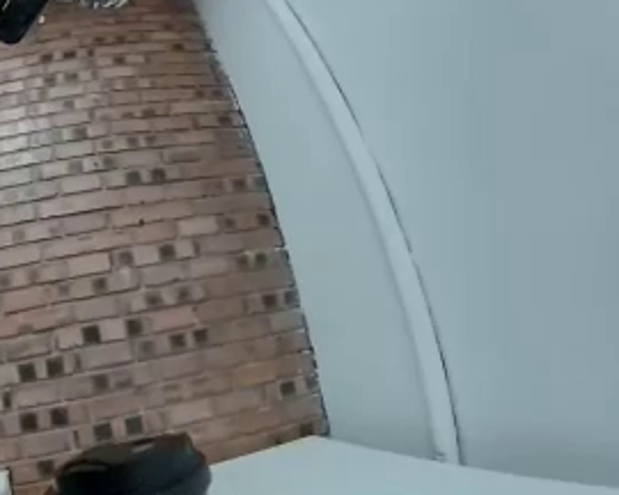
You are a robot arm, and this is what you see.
What's the camera depth reading for the surface at column 33, row 363? Answer: 57.3 cm
i need the depth for the surface at column 200, row 418 Answer: 71.7 cm
If I'm looking through this camera, how far away is the surface at column 436, row 90? Answer: 55.1 cm
